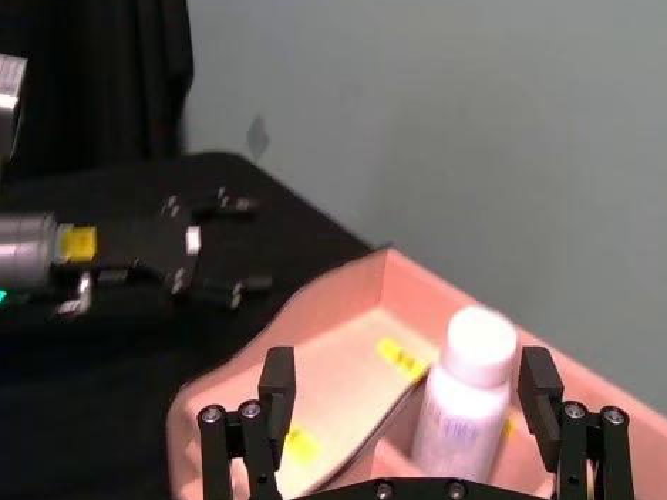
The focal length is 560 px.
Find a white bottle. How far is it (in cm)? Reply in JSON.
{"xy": [468, 392], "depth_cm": 27.7}
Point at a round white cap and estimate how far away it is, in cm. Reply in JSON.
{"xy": [481, 343], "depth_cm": 27.3}
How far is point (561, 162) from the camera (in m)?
0.50
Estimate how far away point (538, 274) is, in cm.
54.4
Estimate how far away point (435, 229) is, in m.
0.64
